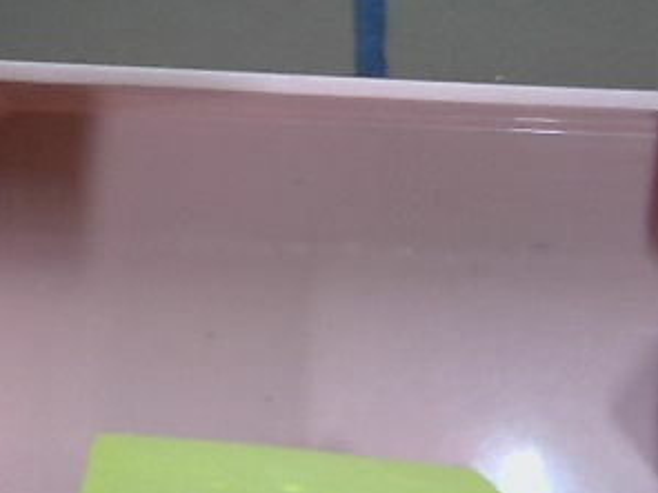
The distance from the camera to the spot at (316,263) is 32 cm.
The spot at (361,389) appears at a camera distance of 33 cm.
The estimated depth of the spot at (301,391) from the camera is 33 cm.
